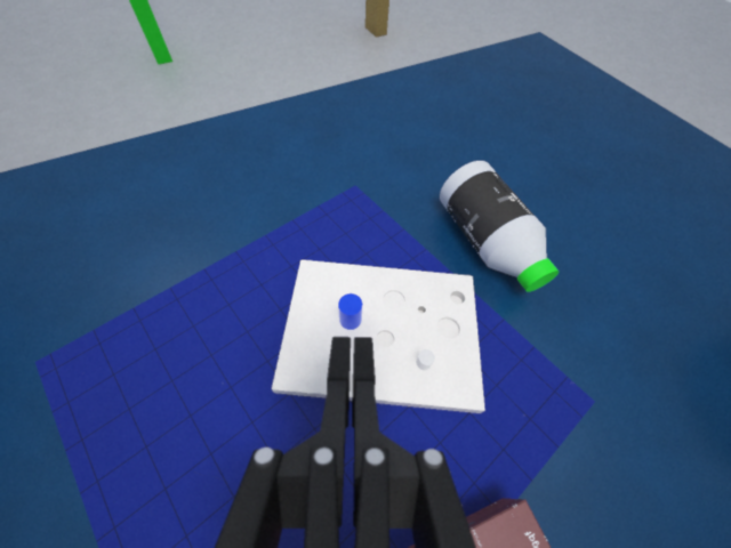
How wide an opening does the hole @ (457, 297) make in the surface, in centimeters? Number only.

1.3

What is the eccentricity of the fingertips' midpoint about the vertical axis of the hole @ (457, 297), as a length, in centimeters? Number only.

13.2

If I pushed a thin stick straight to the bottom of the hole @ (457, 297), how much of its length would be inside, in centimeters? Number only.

0.9

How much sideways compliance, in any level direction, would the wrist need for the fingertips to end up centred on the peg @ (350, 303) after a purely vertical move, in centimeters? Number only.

7.3

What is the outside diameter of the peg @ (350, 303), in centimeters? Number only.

1.9

